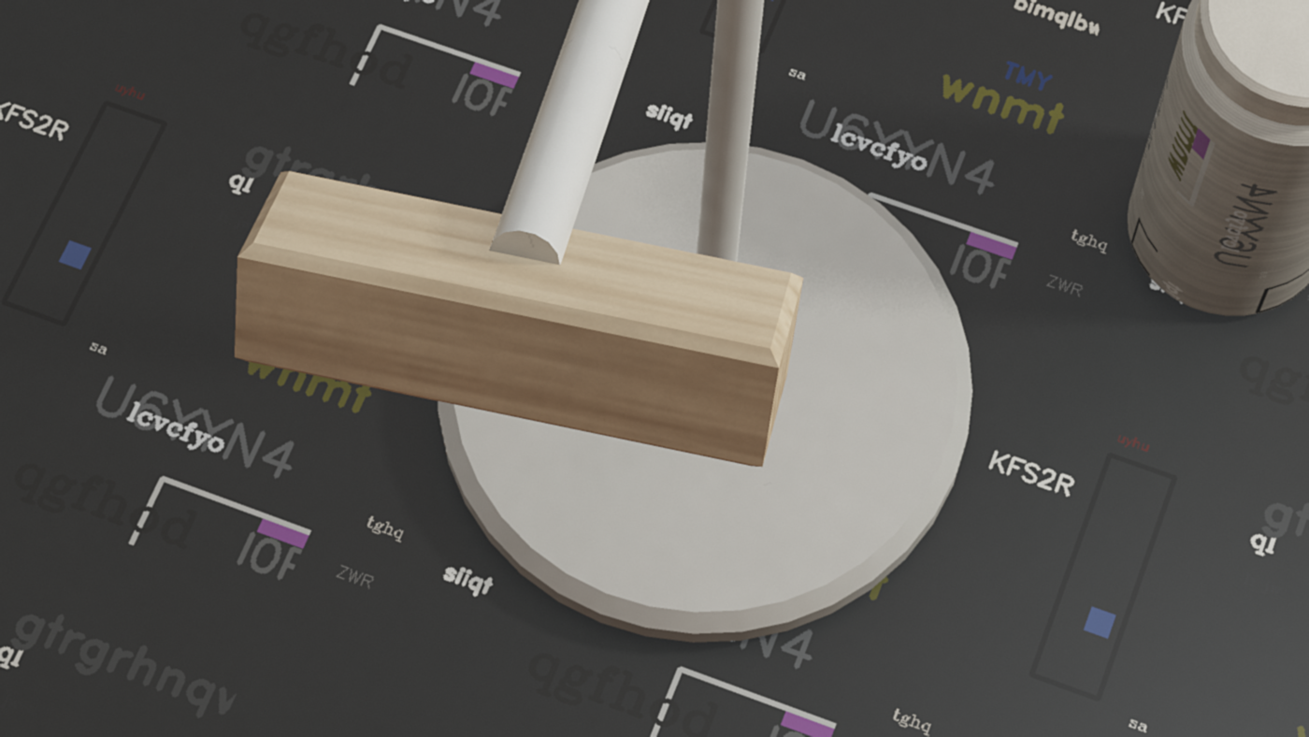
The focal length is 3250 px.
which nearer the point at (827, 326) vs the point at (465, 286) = the point at (465, 286)
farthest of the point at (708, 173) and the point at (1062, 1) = the point at (1062, 1)
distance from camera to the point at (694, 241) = 101.1cm
